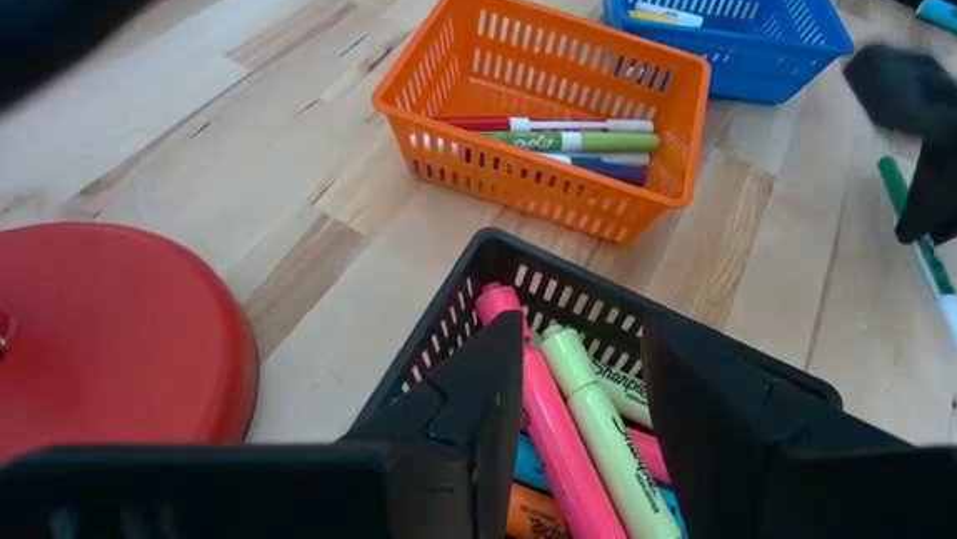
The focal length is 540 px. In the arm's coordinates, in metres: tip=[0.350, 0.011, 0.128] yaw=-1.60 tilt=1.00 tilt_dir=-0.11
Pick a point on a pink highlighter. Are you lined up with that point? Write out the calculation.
Pink highlighter: pixel (579, 494)
Spot straight below the gripper: (523, 482)
Error right in the image ≈ 0.017 m
Error up in the image ≈ -0.008 m
Image right, in the arm's axes = (cos(yaw), sin(yaw)) = (cos(-1.60), sin(-1.60)) = (-0.029, -1.000)
Image up, in the arm's axes = (-sin(yaw), cos(yaw)) = (1.000, -0.029)
Move = error right * image right + error up * image up = 0.017 * (-0.029, -1.000) + (-0.008) * (1.000, -0.029) = (-0.008, -0.017) m
New position = tip + move = (0.350, 0.011) + (-0.008, -0.017) = (0.342, -0.006) m
Distance to move = sqrt((-0.008)^2 + (-0.017)^2) = 0.019 m
Lined up (within 0.02 m)? 0.019 < 0.02, so yes
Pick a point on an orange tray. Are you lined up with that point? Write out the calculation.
Orange tray: pixel (502, 57)
Spot straight below the gripper: (523, 482)
Error right in the image ≈ -0.020 m
Error up in the image ≈ 0.238 m
Image right, in the arm's axes = (cos(yaw), sin(yaw)) = (cos(-1.60), sin(-1.60)) = (-0.029, -1.000)
Image up, in the arm's axes = (-sin(yaw), cos(yaw)) = (1.000, -0.029)
Move = error right * image right + error up * image up = -0.020 * (-0.029, -1.000) + 0.238 * (1.000, -0.029) = (0.239, 0.013) m
New position = tip + move = (0.350, 0.011) + (0.239, 0.013) = (0.589, 0.024) m
Distance to move = sqrt(0.239^2 + 0.013^2) = 0.239 m
Lined up (within 0.02 m)? 0.239 >= 0.02, so no
